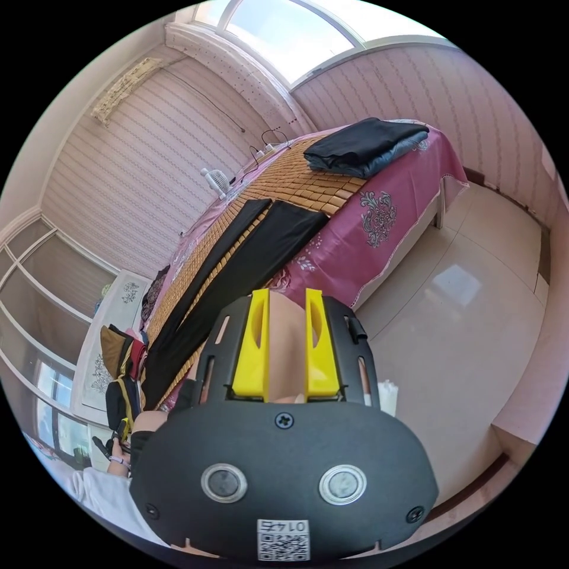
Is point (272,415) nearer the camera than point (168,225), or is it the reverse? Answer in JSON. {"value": "point (272,415)"}
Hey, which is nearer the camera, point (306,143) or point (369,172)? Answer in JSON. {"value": "point (369,172)"}
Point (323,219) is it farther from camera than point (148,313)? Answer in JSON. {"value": false}
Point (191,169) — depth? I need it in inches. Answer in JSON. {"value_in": 60.4}
